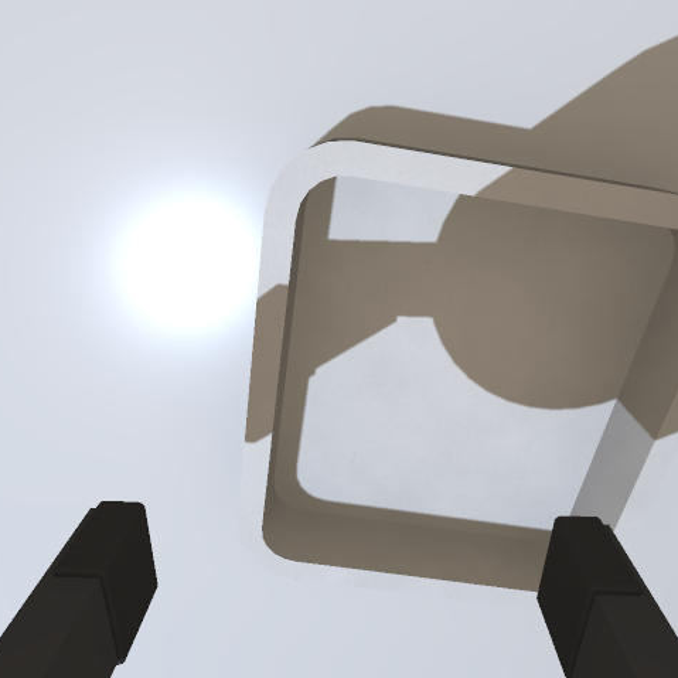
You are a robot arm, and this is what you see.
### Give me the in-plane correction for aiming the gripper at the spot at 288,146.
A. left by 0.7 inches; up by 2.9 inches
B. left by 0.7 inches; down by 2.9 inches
A

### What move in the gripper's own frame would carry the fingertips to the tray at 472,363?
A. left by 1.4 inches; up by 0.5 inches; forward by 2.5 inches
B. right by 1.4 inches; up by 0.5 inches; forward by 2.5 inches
B

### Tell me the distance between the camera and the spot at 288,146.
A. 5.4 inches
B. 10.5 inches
A

